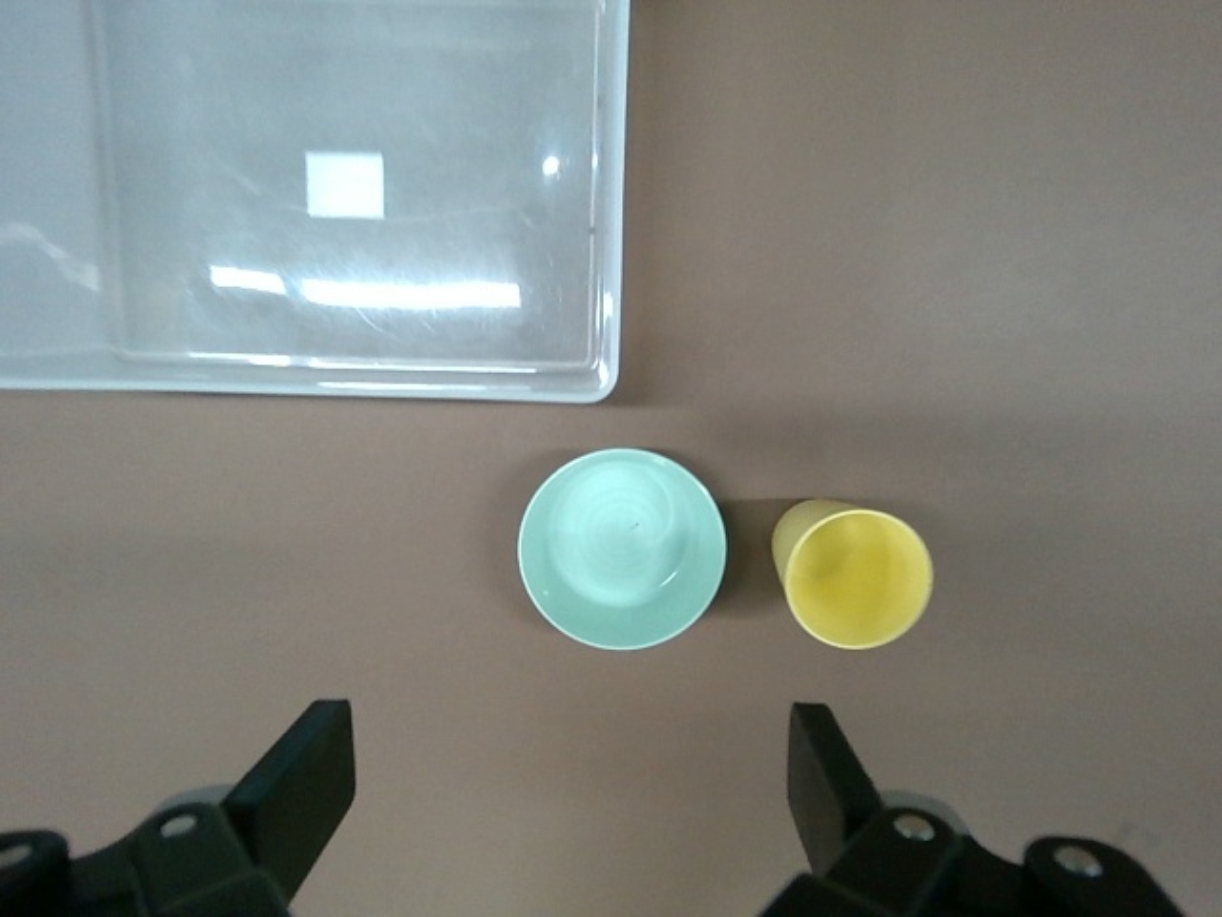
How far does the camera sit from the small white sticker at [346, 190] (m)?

around 0.431 meters

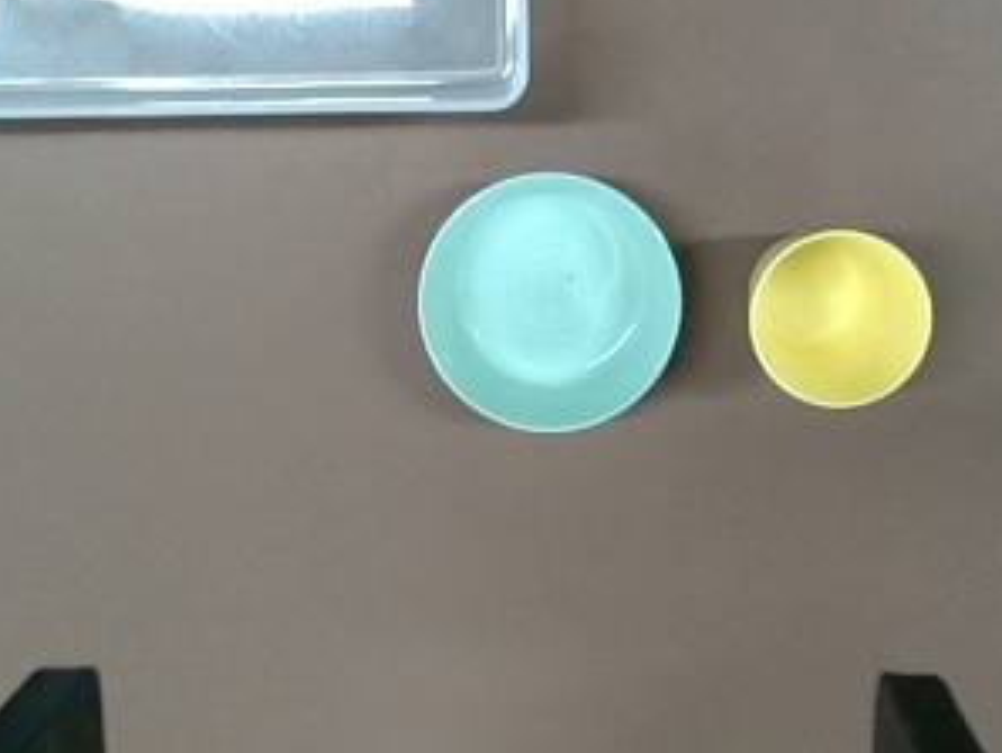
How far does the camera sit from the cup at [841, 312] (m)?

around 0.602 meters

